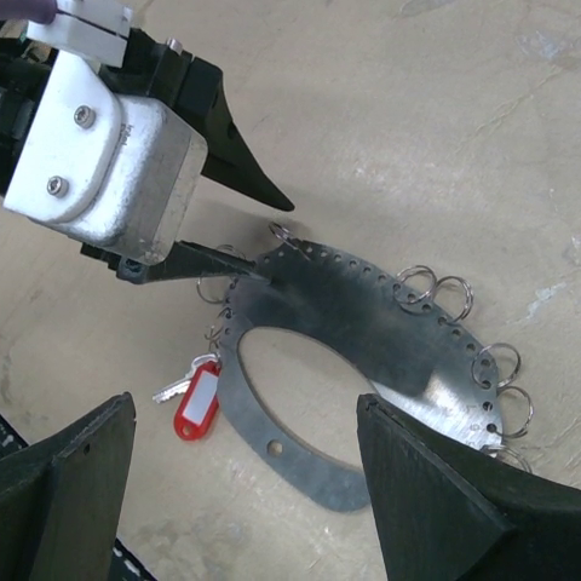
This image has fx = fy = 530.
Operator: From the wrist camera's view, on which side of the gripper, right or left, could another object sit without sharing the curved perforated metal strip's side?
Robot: left
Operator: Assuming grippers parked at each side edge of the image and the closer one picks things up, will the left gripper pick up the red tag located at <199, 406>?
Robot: yes
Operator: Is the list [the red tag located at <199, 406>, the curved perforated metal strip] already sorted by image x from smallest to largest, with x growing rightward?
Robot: yes
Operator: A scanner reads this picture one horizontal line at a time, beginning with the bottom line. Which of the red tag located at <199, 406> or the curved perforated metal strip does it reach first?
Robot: the red tag
